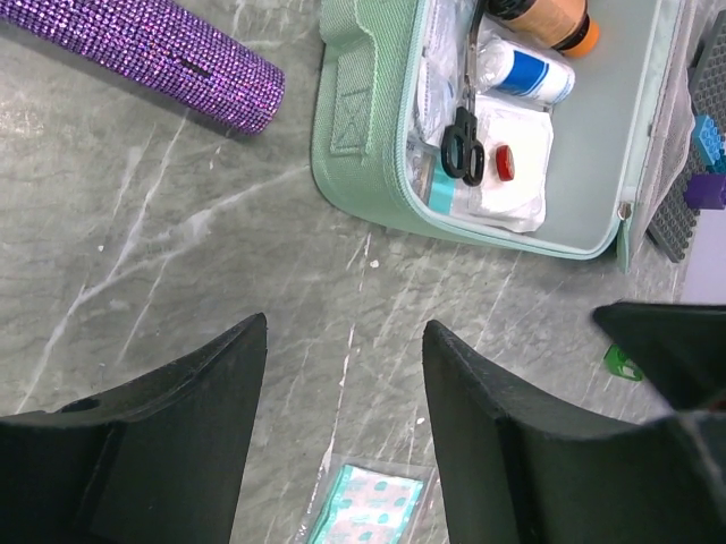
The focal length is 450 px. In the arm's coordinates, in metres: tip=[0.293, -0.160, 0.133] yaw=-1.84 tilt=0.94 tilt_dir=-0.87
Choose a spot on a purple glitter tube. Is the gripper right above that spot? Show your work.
Purple glitter tube: pixel (152, 42)
Spot straight below the gripper: (218, 280)
Offset right in the picture ≈ -0.036 m
Offset up in the picture ≈ 0.105 m
Picture right, in the arm's axes = (cos(yaw), sin(yaw)) = (cos(-1.84), sin(-1.84)) = (-0.266, -0.964)
Picture up, in the arm's axes = (-sin(yaw), cos(yaw)) = (0.964, -0.266)
Move = offset right × picture right + offset up × picture up = -0.036 × (-0.266, -0.964) + 0.105 × (0.964, -0.266) = (0.111, 0.007) m
Target = tip + move = (0.293, -0.160) + (0.111, 0.007) = (0.404, -0.153) m
Distance to move = √(0.111² + 0.007²) = 0.111 m
Lined up (within 0.02 m)? 0.111 ≥ 0.02, so no
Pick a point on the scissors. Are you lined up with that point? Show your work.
Scissors: pixel (462, 152)
Spot straight below the gripper: (218, 280)
Offset right in the picture ≈ 0.150 m
Offset up in the picture ≈ 0.076 m
Picture right, in the arm's axes = (cos(yaw), sin(yaw)) = (cos(-1.84), sin(-1.84)) = (-0.266, -0.964)
Picture up, in the arm's axes = (-sin(yaw), cos(yaw)) = (0.964, -0.266)
Move = offset right × picture right + offset up × picture up = 0.150 × (-0.266, -0.964) + 0.076 × (0.964, -0.266) = (0.033, -0.165) m
Target = tip + move = (0.293, -0.160) + (0.033, -0.165) = (0.326, -0.325) m
Distance to move = √(0.033² + (-0.165)²) = 0.168 m
Lined up (within 0.02 m)? 0.168 ≥ 0.02, so no
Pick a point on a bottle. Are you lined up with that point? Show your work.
Bottle: pixel (513, 68)
Spot straight below the gripper: (218, 280)
Offset right in the picture ≈ 0.195 m
Offset up in the picture ≈ 0.136 m
Picture right, in the arm's axes = (cos(yaw), sin(yaw)) = (cos(-1.84), sin(-1.84)) = (-0.266, -0.964)
Picture up, in the arm's axes = (-sin(yaw), cos(yaw)) = (0.964, -0.266)
Move = offset right × picture right + offset up × picture up = 0.195 × (-0.266, -0.964) + 0.136 × (0.964, -0.266) = (0.079, -0.224) m
Target = tip + move = (0.293, -0.160) + (0.079, -0.224) = (0.372, -0.384) m
Distance to move = √(0.079² + (-0.224)²) = 0.238 m
Lined up (within 0.02 m)? 0.238 ≥ 0.02, so no
